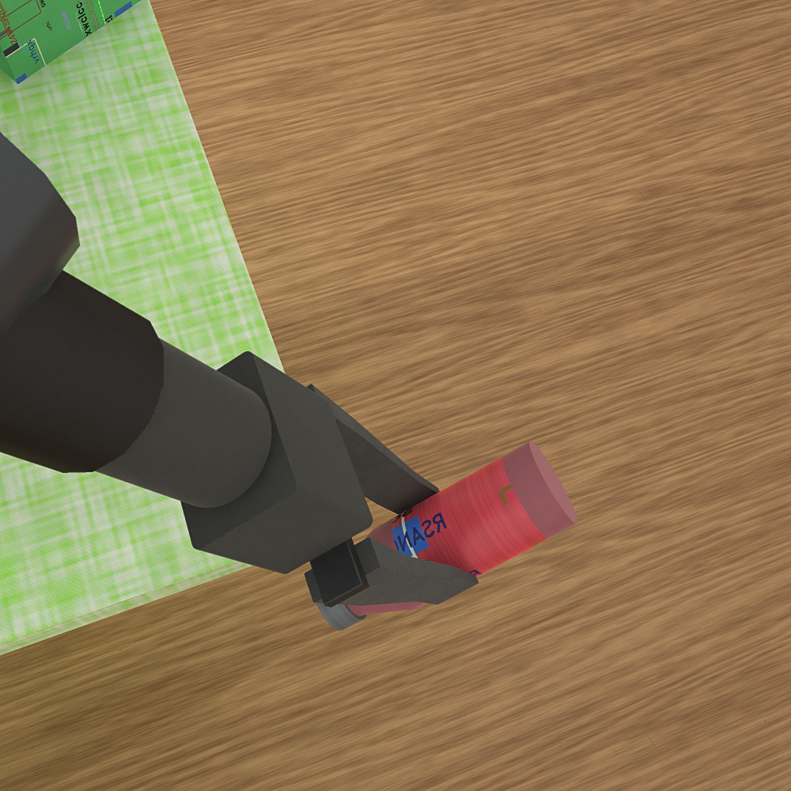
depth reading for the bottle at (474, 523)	0.421 m
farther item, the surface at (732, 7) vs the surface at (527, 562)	the surface at (732, 7)
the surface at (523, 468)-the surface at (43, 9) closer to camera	the surface at (523, 468)
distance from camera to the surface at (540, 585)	1.258 m
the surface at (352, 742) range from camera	1.163 m
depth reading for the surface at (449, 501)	0.431 m
